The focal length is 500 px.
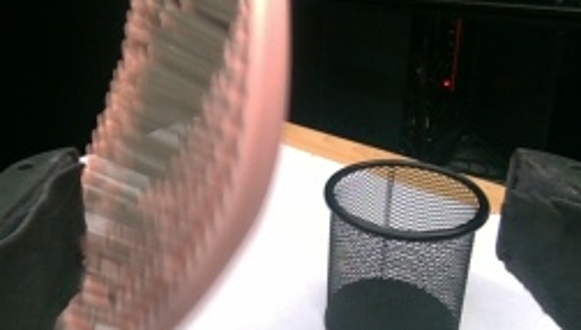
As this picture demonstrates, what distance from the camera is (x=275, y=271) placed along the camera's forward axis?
0.38 metres

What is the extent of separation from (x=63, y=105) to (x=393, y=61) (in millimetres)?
990

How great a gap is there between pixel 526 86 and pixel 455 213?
5.194 feet

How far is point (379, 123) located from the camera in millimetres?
1700

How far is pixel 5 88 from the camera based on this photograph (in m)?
1.11

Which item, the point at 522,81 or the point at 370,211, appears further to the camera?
the point at 522,81

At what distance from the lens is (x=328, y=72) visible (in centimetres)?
170.1

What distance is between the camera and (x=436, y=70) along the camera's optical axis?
2.04 m

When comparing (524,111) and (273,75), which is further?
(524,111)

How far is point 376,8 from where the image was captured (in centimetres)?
124.5

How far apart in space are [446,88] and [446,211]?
6.064ft

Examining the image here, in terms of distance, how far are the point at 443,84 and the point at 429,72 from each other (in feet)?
0.26

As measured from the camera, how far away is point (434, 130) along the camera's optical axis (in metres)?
2.03

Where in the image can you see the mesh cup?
(402, 266)

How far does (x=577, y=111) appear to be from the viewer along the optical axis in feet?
5.37

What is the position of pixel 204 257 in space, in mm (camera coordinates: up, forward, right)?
(-17, 94, -16)

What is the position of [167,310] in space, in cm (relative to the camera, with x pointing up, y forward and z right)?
(-2.9, 10.0, -2.5)

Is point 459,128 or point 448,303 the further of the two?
point 459,128
